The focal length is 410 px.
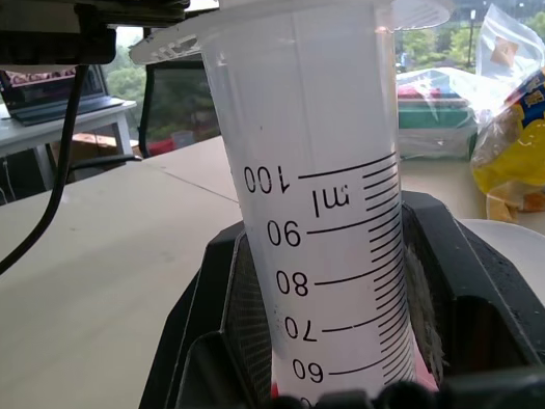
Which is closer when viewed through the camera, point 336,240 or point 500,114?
point 336,240

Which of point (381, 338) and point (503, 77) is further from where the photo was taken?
point (503, 77)

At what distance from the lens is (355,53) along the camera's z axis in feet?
0.22

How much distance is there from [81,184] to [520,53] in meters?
0.55

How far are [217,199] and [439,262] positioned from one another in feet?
1.39

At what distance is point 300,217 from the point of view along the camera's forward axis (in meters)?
0.07

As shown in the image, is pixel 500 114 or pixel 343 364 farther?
pixel 500 114

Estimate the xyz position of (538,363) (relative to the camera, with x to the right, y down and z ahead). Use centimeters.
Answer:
(4.0, 2.4, 6.0)

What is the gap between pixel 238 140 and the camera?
7.3cm

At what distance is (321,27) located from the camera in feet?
0.21

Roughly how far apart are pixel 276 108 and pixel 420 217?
1.32 inches

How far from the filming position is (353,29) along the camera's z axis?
66 mm

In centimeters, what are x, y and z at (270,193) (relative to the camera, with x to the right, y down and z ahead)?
(0.0, -0.2, 7.3)

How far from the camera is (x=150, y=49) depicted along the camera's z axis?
73 millimetres

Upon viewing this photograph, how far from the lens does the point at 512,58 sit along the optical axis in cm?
40.2

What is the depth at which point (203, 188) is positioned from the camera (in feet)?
1.69

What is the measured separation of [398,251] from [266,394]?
0.119ft

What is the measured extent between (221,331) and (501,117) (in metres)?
0.39

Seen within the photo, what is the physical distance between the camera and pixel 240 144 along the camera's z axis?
73mm

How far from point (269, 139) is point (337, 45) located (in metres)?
0.02

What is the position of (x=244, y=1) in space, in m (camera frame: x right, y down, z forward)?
(-0.005, -0.034, 0.069)
